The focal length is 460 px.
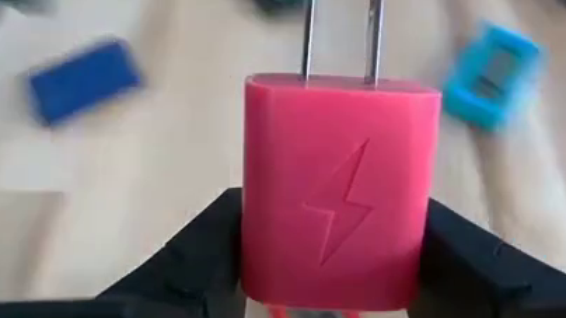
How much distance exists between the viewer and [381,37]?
29.3 cm

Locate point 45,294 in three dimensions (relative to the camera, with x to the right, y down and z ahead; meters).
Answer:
(-0.114, 0.065, 0.222)

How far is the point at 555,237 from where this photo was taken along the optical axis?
22.3 cm

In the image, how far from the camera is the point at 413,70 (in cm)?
27.7

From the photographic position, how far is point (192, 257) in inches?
2.80

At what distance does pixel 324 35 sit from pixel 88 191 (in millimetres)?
172

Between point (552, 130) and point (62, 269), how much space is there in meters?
0.27

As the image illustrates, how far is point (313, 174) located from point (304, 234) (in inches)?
0.42

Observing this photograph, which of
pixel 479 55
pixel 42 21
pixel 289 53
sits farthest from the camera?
pixel 42 21

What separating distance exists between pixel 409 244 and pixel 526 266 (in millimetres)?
18

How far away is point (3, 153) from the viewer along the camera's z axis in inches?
10.32

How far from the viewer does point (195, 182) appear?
0.811ft

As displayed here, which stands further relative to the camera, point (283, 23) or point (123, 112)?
point (283, 23)

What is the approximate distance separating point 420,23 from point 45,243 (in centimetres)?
26.0

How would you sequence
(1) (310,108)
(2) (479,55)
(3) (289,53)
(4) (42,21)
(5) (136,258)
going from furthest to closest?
(4) (42,21) > (3) (289,53) > (2) (479,55) > (5) (136,258) > (1) (310,108)

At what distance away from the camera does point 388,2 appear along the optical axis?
30.8 cm

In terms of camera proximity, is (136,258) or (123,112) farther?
(123,112)

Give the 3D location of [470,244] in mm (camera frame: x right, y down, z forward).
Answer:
(31, 14, 75)

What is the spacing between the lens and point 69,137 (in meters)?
0.27

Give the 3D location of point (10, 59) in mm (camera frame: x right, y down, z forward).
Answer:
(-182, -67, 298)

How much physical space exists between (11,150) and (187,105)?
104 millimetres

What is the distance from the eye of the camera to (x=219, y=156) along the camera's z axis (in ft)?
0.83

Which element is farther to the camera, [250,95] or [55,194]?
[55,194]
